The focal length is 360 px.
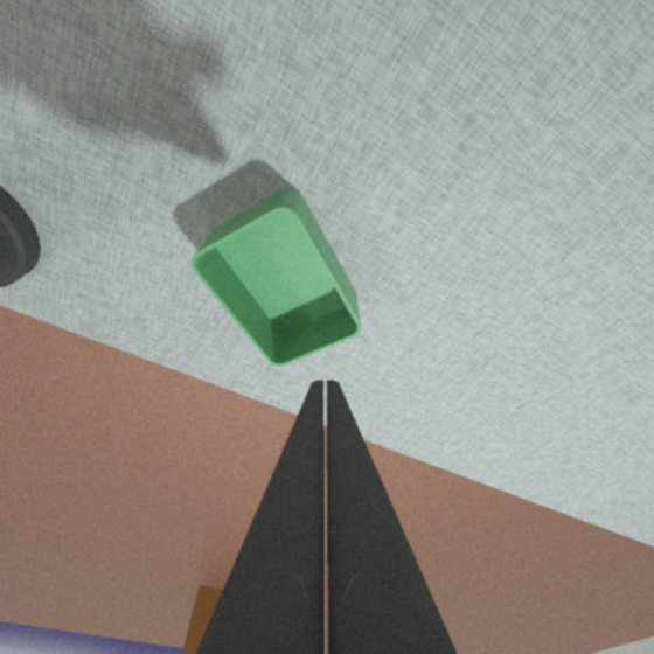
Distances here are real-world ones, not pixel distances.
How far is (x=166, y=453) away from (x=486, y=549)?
6.427 feet

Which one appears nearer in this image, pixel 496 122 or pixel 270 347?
pixel 496 122

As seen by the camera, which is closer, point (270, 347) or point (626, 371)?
point (270, 347)

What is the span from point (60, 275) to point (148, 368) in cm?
113.8

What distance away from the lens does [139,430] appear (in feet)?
5.017

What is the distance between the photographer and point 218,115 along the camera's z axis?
0.224 metres

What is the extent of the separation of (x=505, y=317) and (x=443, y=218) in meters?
0.112

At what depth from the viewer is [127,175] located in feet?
0.806

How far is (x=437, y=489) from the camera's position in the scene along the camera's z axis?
1792mm

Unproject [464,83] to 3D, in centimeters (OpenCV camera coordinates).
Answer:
(8.3, -14.7, 21.4)

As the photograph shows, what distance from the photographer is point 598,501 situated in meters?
0.491

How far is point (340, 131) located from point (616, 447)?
1.538 feet

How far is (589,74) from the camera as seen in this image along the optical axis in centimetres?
21.1

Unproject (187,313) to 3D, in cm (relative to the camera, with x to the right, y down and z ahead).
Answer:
(-12.2, -1.2, 31.2)

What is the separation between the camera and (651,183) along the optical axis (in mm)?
247

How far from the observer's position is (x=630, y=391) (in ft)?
1.202

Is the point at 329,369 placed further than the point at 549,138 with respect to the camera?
Yes
